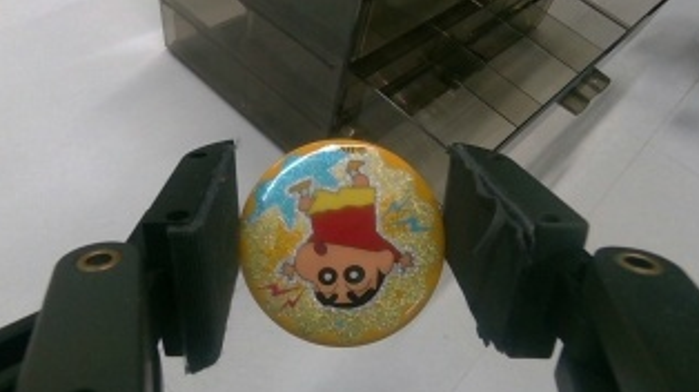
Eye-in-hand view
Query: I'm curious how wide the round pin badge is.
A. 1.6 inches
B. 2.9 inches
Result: A
